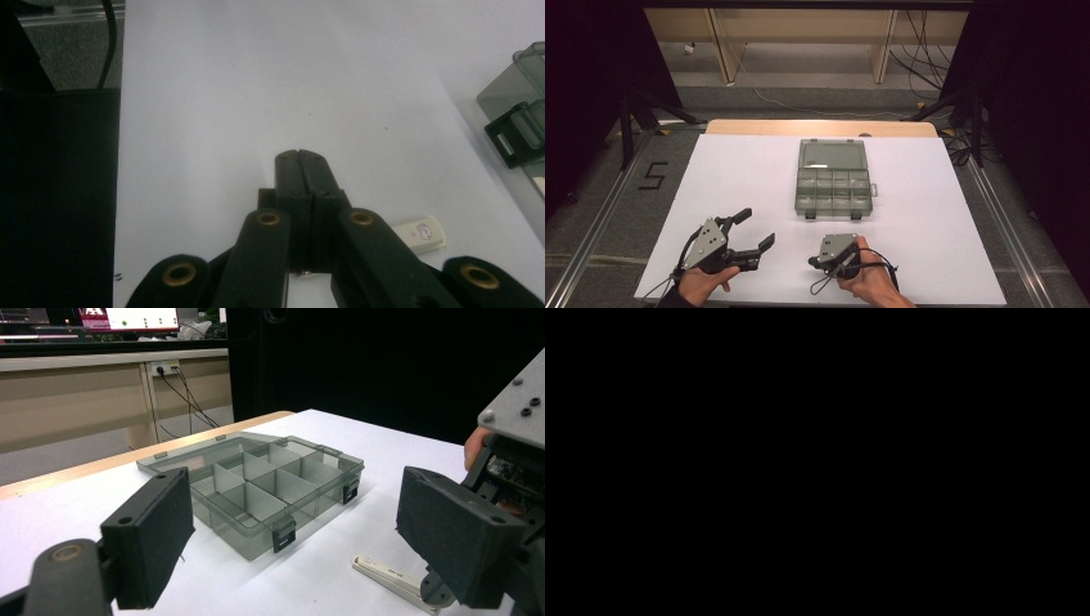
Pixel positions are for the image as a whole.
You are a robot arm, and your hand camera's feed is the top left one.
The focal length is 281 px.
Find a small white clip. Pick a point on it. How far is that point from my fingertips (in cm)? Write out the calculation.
Where the fingertips would meet: pixel (294, 170), depth: about 11.2 cm
Small white clip: pixel (421, 233), depth: about 13.1 cm
Ahead = object depth - fingertip depth = 13.1 - 11.2 = 1.9 cm
Right of the fingertips: about 6.2 cm
Down from the fingertips: about 3.1 cm
Total distance = sqrt(ahead^2 + right^2 + down^2) = sqrt(1.9^2 + 6.2^2 + 3.1^2) = 7.2 cm
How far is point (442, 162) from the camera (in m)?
0.152
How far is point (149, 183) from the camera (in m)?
0.132
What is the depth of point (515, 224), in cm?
13.9
